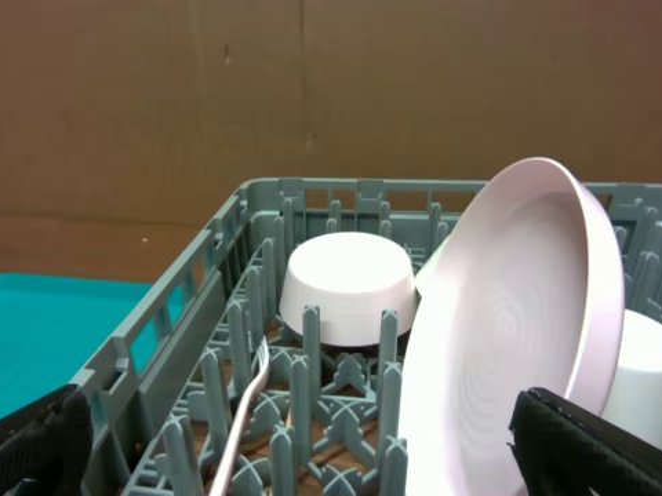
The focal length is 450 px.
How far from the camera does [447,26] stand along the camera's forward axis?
511 mm

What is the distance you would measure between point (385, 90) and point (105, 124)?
1.319ft

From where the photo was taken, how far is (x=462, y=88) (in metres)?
0.536

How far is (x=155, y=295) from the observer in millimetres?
297

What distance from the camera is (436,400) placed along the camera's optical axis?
293 mm

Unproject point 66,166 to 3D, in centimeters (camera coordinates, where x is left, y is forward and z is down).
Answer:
(41.2, 66.9, -12.8)

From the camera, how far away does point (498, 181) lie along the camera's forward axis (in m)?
0.258

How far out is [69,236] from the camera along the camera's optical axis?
644 mm

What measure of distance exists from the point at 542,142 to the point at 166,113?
48.7 centimetres

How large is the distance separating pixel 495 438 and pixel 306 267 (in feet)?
0.575

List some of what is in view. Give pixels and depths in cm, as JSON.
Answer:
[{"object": "plate", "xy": [513, 329], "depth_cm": 24.9}, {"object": "fork", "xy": [239, 426], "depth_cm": 27.9}, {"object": "bowl", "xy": [346, 283], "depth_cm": 32.9}]

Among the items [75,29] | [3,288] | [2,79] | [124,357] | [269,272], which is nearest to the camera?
[124,357]

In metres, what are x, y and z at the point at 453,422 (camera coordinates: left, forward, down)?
(-0.074, 0.279, 0.107)

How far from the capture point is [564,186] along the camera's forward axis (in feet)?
0.647

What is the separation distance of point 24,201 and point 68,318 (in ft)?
1.295

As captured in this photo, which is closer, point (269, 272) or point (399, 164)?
point (269, 272)

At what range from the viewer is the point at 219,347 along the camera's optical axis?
0.383m

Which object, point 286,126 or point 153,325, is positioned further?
point 286,126
